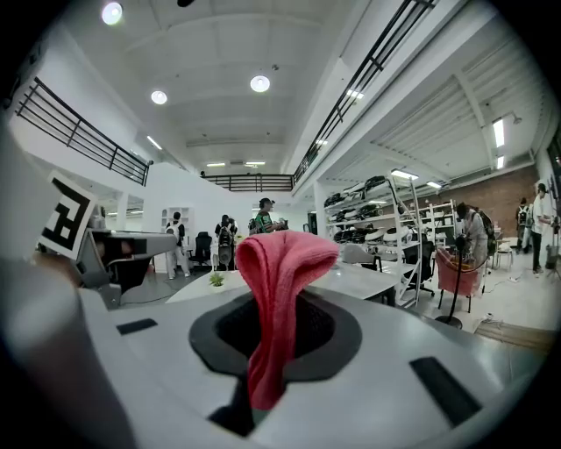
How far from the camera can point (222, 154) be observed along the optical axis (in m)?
6.079

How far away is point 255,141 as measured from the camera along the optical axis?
221.36 inches

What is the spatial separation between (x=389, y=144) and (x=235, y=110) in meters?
4.967

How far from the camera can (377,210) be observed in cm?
186.2

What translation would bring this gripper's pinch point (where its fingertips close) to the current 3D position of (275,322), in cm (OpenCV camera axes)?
(0.4, 1.6, -3.1)

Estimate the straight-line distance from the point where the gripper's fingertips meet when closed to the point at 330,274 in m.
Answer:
0.825

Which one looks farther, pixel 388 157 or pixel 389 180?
pixel 388 157

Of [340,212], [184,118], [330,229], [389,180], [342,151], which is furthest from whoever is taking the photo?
[184,118]

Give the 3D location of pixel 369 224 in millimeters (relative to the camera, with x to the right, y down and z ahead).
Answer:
(1651, 100, 2158)

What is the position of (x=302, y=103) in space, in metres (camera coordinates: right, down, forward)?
(0.780, -3.893, 3.575)

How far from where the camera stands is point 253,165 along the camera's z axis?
6.594 m

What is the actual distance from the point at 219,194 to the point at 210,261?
201.1cm

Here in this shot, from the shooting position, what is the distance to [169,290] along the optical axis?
6.148 ft

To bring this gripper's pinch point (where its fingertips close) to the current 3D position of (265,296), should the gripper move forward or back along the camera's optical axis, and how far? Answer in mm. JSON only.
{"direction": "back", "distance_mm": 28}

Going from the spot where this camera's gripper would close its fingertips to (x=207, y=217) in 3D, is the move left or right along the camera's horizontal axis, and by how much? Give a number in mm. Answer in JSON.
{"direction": "left", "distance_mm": 2117}

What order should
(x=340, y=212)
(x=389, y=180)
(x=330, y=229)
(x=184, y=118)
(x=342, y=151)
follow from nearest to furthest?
(x=389, y=180), (x=342, y=151), (x=340, y=212), (x=330, y=229), (x=184, y=118)

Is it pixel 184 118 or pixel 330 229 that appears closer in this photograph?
pixel 330 229

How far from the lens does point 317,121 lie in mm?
3844

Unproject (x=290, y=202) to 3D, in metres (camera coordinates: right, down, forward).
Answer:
(0.469, -0.752, 5.642)

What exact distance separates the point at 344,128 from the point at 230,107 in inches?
166.64

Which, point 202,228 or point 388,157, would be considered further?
point 202,228

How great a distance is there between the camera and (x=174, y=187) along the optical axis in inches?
130.79

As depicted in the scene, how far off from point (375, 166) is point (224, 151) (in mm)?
6392

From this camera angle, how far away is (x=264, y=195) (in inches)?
215.89

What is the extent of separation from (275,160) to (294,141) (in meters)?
1.847

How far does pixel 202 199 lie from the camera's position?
141.05 inches

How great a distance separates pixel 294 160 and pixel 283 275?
6.437 meters
